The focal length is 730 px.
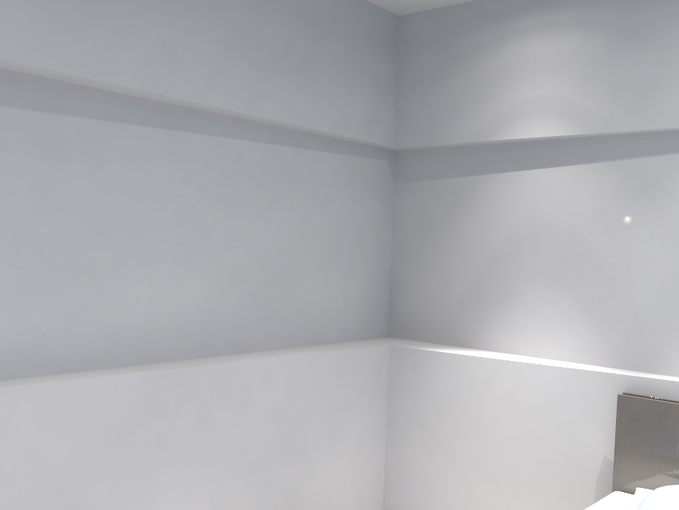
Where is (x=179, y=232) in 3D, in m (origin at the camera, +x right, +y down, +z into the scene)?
(-0.69, -0.10, 3.15)

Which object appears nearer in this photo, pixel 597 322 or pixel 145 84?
pixel 145 84

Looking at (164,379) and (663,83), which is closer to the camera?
(164,379)

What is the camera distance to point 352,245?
13.1 ft

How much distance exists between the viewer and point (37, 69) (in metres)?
2.56

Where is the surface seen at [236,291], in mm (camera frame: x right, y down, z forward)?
(-481, 171, 3400)

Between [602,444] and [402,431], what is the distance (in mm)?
1051

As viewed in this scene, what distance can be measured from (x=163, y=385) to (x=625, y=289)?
6.92 ft

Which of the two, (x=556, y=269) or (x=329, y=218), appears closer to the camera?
(x=556, y=269)

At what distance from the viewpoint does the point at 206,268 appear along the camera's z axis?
327 centimetres

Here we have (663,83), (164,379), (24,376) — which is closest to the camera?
(24,376)

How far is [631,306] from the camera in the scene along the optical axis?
10.9 ft

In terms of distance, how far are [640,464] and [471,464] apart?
856mm

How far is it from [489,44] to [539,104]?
17.6 inches

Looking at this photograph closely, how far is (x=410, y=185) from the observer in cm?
418

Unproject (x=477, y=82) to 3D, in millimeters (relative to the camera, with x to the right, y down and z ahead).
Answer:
(725, -908, 3783)

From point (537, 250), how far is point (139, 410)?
204 cm

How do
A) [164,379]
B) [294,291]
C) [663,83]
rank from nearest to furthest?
[164,379] < [663,83] < [294,291]

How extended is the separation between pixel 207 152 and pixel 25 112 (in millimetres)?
814

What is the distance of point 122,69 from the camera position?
2769 millimetres

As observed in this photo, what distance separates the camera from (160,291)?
10.2 ft

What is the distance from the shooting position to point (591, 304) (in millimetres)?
3453

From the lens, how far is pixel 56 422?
8.66 feet
